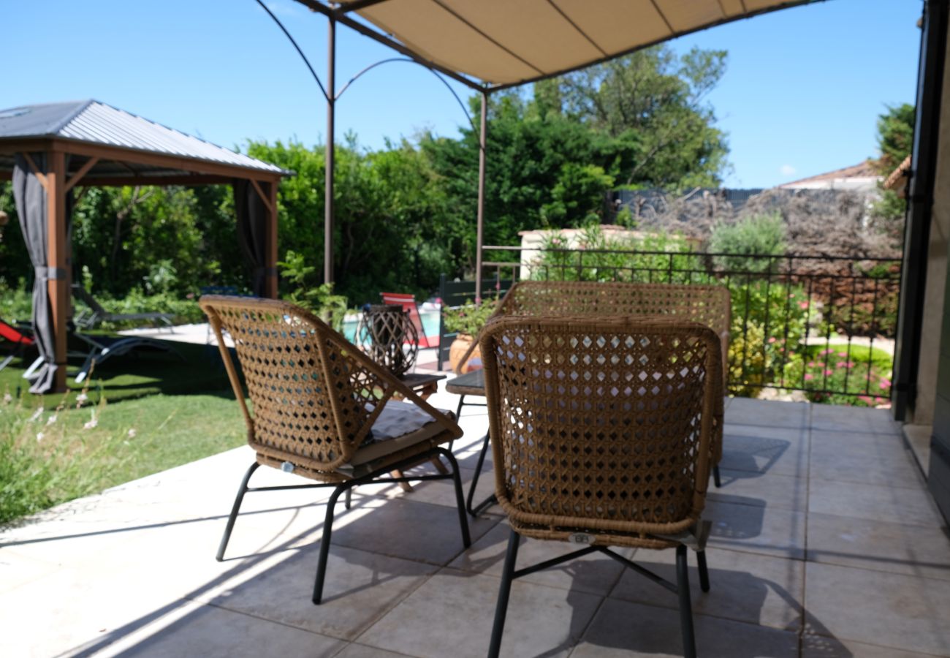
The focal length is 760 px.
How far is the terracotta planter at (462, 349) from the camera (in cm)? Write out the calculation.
Edge pixels: (465, 334), (465, 373)
Physical span ≈ 32.6 cm
Span in pixels = 373 − 334 = 39 px
Depth = focal length × physical span ÷ span in pixels = 760 × 32.6 ÷ 39 = 635.3 cm
